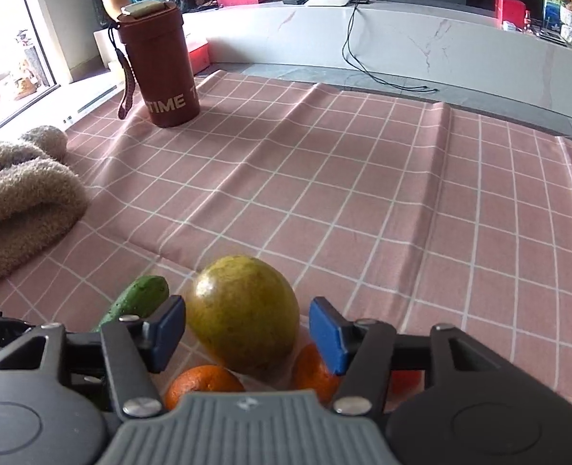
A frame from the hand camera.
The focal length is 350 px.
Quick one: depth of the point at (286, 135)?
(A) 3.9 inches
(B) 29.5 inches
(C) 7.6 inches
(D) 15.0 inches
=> D
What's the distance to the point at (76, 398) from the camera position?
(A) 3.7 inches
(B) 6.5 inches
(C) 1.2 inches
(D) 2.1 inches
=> D
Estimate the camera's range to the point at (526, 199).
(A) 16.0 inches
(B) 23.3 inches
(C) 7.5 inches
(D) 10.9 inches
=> D
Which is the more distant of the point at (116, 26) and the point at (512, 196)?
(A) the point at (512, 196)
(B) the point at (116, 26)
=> B
